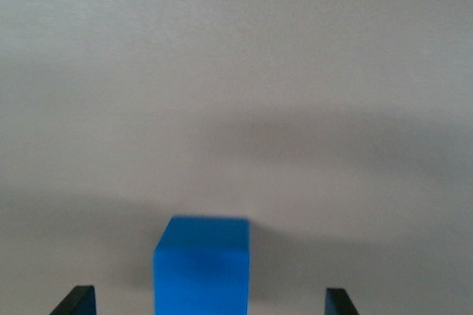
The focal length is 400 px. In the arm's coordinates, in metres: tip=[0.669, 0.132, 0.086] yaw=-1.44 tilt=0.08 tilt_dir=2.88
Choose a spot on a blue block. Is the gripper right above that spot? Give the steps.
Blue block: at (202, 274)
Spot straight below the gripper: (221, 254)
Offset right in the picture: about -0.011 m
Offset up in the picture: about -0.012 m
Picture right, in the arm's axes = (cos(yaw), sin(yaw)) = (cos(-1.44), sin(-1.44)) = (0.130, -0.991)
Picture up, in the arm's axes = (-sin(yaw), cos(yaw)) = (0.991, 0.130)
Move = offset right * picture right + offset up * picture up = -0.011 * (0.130, -0.991) + (-0.012) * (0.991, 0.130) = (-0.013, 0.009) m
Target = tip + move = (0.669, 0.132) + (-0.013, 0.009) = (0.656, 0.141) m
Distance to move = sqrt((-0.013)^2 + 0.009^2) = 0.016 m
Lined up (within 0.02 m)? 0.016 < 0.02, so yes
